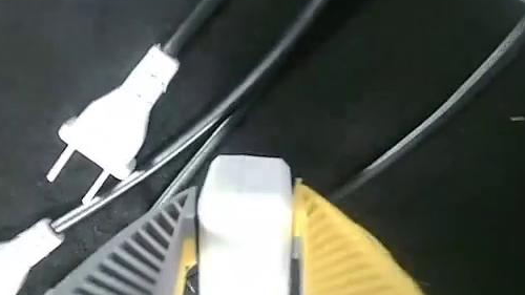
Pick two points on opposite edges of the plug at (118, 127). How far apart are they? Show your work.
True size ~ 1.9 cm
Endpoints: (95, 101), (138, 151)
Size in pixels = sqrt((138 - 95)**2 + (151 - 101)**2) = 66 px
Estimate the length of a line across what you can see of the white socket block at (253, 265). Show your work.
True size ~ 2.2 cm
Endpoints: (200, 265), (289, 265)
Size in pixels = 289 - 200 = 89 px
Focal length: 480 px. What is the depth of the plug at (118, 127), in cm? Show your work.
Distance from the camera = focal length * true size / size in pixels = 480 * 1.9 / 66 = 13.8 cm
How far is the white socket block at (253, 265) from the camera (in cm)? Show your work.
Distance from the camera = focal length * true size / size in pixels = 480 * 2.2 / 89 = 11.9 cm
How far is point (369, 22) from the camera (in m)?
0.14
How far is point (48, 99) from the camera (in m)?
0.15
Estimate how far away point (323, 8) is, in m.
0.14
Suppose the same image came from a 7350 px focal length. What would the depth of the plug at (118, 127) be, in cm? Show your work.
Distance from the camera = focal length * true size / size in pixels = 7350 * 1.9 / 66 = 211.6 cm
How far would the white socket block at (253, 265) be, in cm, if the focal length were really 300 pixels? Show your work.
Distance from the camera = focal length * true size / size in pixels = 300 * 2.2 / 89 = 7.4 cm
